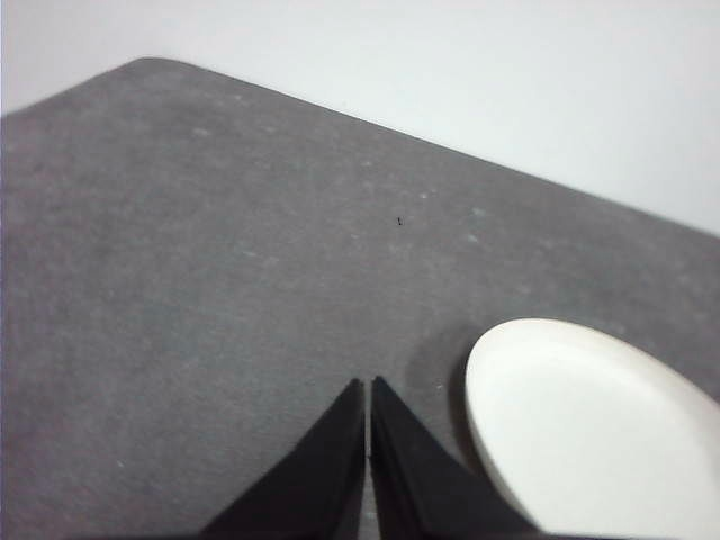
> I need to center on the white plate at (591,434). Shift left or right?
Right.
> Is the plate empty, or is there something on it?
It looks empty.
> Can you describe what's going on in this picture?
A pale, plain plate sits on a dark grey surface at the lower right, partly cut off by the edge of the photo. The dark tips of a gripper poke in from the bottom, and a plain light background shows beyond the surface. Apart from a tiny dark speck, the rest of the surface looks bare.
